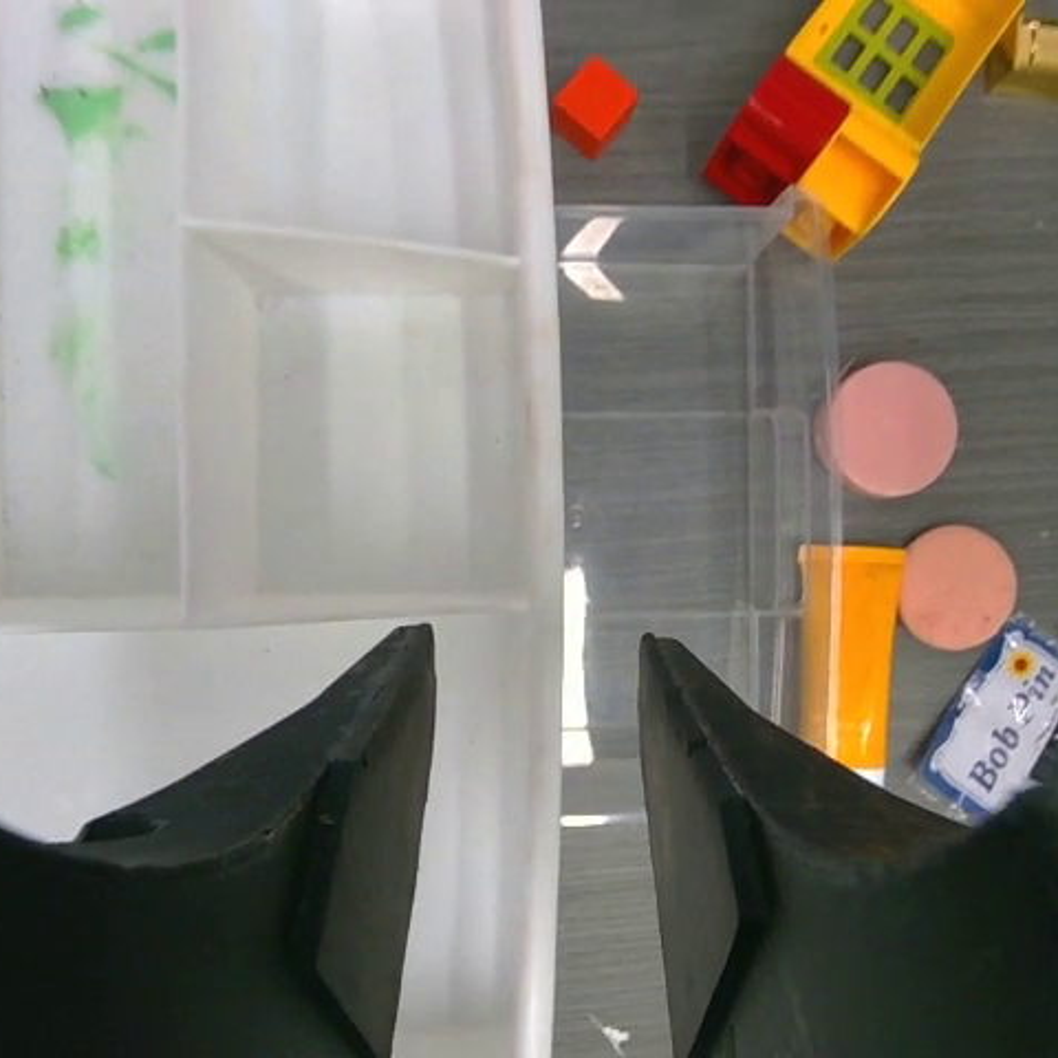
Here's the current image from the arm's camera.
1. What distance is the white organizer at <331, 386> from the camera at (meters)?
Approx. 0.191 m.
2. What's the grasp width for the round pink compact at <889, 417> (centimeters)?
Approx. 5.3 cm.
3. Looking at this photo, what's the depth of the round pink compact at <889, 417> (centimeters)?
Approx. 38.6 cm.
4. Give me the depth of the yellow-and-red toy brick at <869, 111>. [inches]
Approx. 13.8 in.
